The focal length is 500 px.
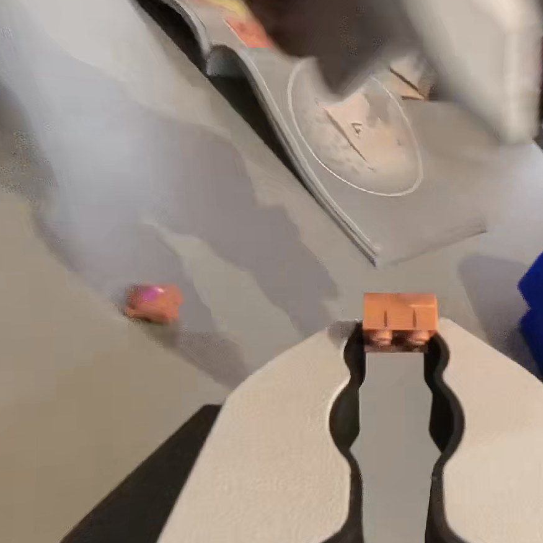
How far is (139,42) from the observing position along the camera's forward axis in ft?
1.222

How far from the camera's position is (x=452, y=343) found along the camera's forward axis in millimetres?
106

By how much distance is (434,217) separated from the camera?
1.118 ft

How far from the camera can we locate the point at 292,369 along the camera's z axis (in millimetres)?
105
